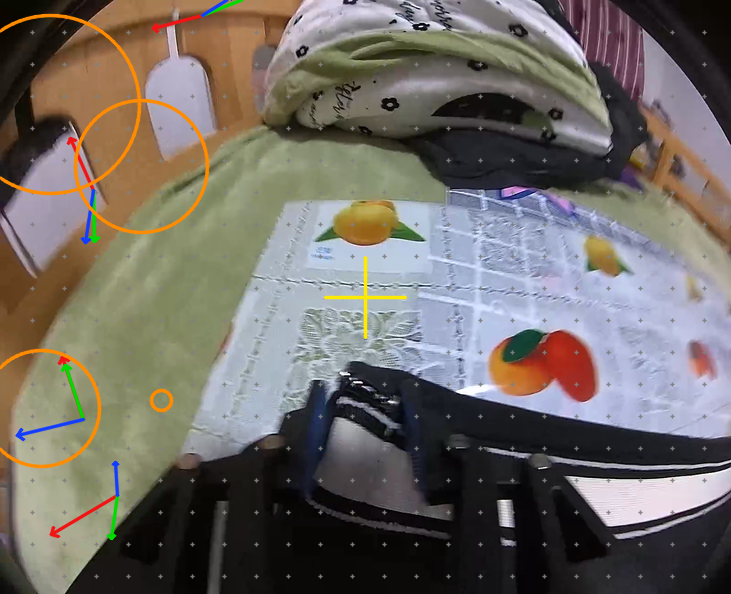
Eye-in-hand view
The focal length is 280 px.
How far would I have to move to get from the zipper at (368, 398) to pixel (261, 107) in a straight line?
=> 0.587 metres
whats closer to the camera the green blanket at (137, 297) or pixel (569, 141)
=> the green blanket at (137, 297)
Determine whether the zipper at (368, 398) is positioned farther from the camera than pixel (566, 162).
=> no
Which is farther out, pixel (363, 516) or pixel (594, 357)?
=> pixel (594, 357)
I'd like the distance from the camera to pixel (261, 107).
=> 0.427 metres
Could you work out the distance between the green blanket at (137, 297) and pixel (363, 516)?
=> 0.236 metres
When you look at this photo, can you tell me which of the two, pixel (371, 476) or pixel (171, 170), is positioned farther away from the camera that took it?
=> pixel (171, 170)
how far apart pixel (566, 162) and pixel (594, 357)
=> 0.333 metres
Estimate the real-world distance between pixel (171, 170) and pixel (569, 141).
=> 0.603 metres
